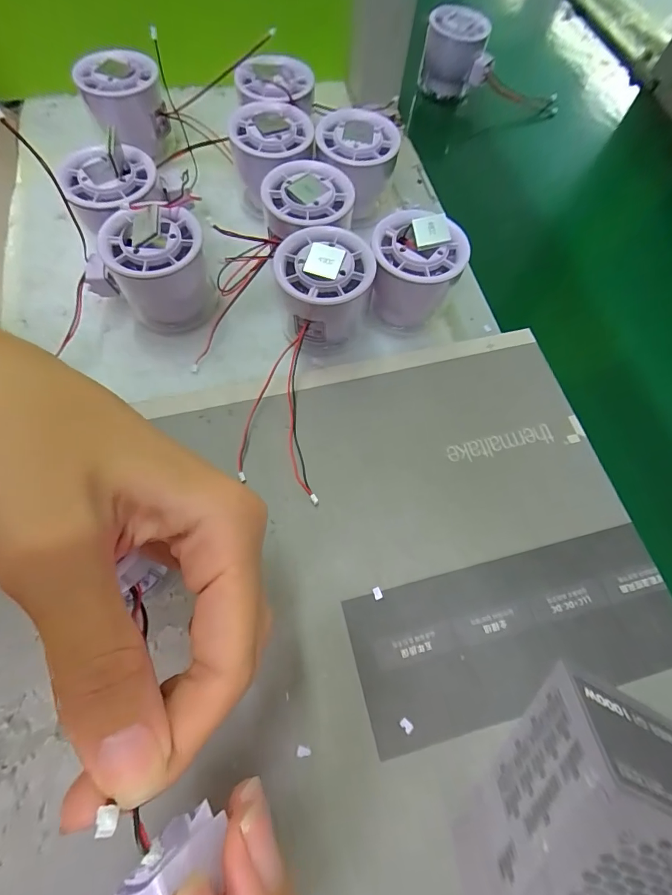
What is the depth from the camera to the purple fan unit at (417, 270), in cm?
26.4
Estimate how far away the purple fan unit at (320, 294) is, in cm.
25.7
